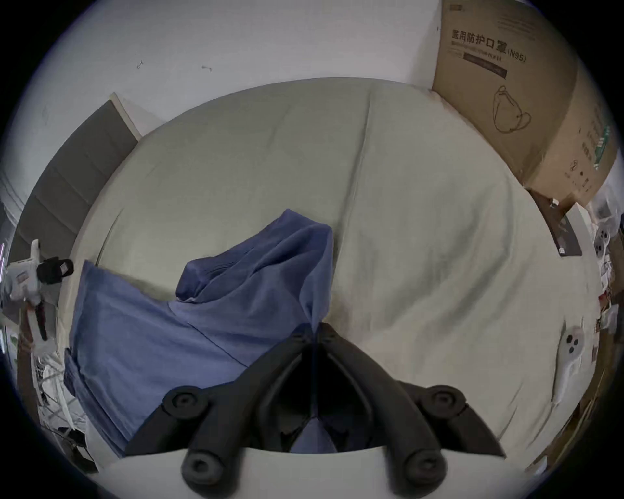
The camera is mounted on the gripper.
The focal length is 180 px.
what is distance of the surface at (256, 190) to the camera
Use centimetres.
21.9
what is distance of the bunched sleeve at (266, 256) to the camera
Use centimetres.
16.3
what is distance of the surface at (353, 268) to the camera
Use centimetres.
16.0
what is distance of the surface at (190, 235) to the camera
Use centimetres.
20.0
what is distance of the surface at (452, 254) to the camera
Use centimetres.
15.4
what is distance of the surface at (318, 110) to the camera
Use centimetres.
31.7
